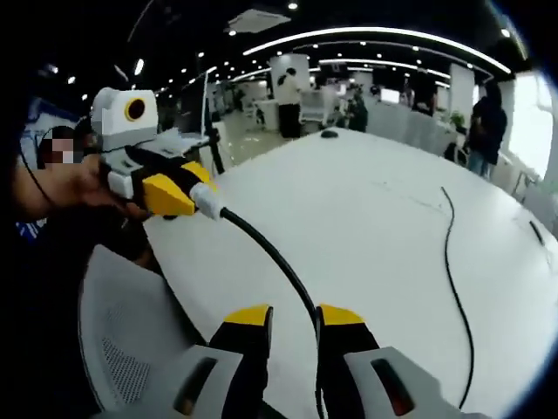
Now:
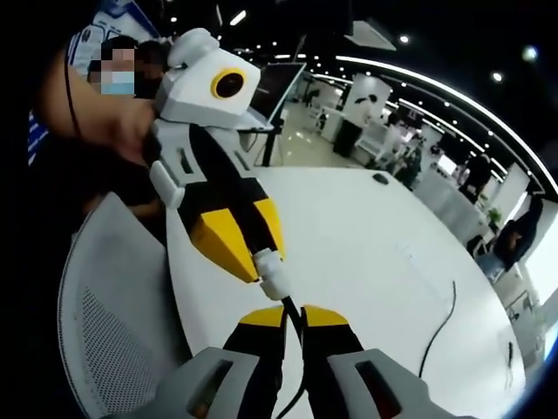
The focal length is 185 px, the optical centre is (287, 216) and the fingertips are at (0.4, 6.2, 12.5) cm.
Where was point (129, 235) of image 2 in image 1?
[126, 275]
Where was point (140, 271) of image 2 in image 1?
[147, 302]
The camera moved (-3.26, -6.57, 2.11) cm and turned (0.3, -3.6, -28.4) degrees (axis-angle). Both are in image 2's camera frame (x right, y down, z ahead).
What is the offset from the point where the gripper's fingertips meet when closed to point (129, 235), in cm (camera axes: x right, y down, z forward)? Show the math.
Same point in image 1: (126, 275)
Lens distortion: too large to triangulate
Depth ~ 21.1 cm
Right of the camera ~ -24.8 cm
Down from the camera ~ 3.0 cm
Offset = (right, down, depth) - fingertips = (-24.8, 3.0, 21.1) - (0.4, 6.2, 12.5) = (-25.2, -3.2, 8.6) cm
Between the fingers? no
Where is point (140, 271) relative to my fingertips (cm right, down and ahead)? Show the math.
Same point in image 1: (147, 302)
Lens distortion: too large to triangulate
Depth ~ 21.5 cm
Right of the camera ~ -23.2 cm
Down from the camera ~ 8.8 cm
Offset = (right, down, depth) - fingertips = (-23.2, 8.8, 21.5) - (0.4, 6.2, 12.5) = (-23.6, 2.6, 9.0) cm
Between the fingers? no
